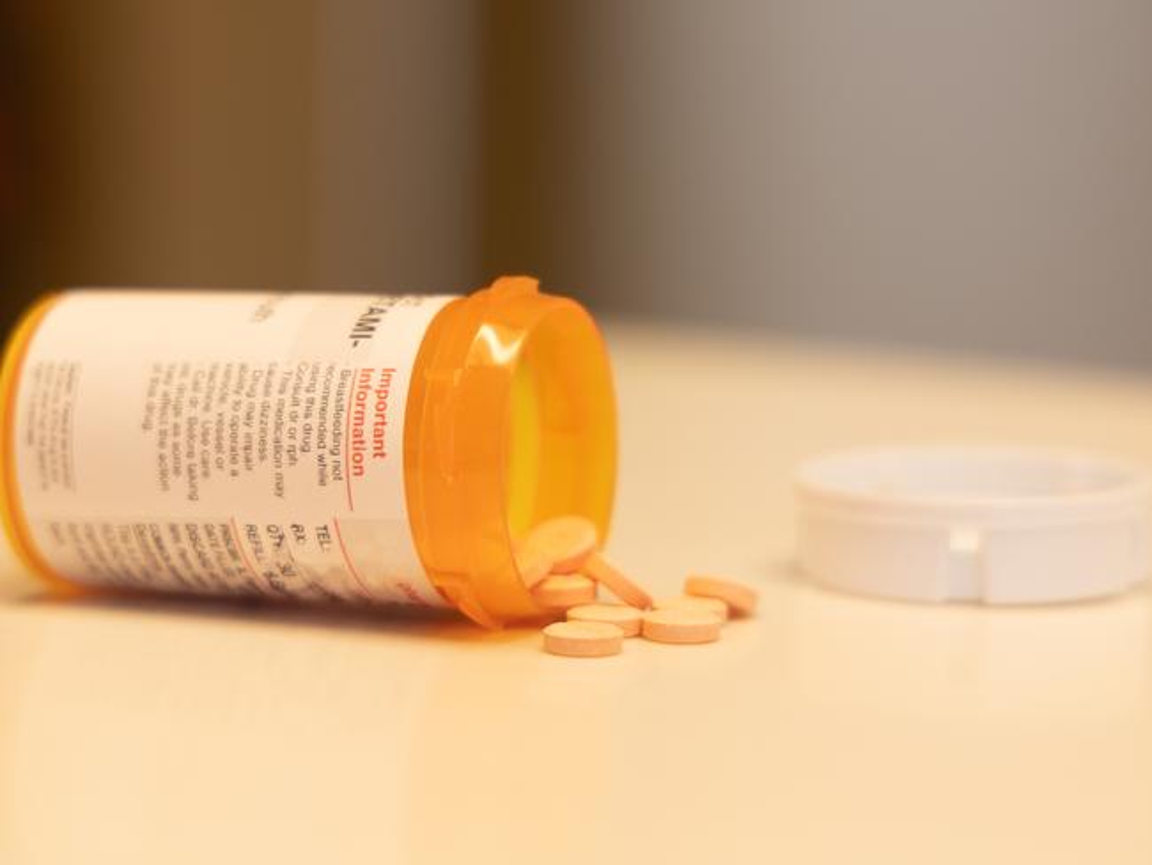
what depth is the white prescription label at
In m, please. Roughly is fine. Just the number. 0.27
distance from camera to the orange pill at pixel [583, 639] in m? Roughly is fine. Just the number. 0.26
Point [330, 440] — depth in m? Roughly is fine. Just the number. 0.26
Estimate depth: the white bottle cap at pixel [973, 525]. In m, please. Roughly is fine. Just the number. 0.28
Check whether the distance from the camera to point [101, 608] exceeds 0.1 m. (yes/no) Yes.
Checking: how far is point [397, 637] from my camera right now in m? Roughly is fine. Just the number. 0.27
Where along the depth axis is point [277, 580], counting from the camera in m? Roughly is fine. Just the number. 0.27
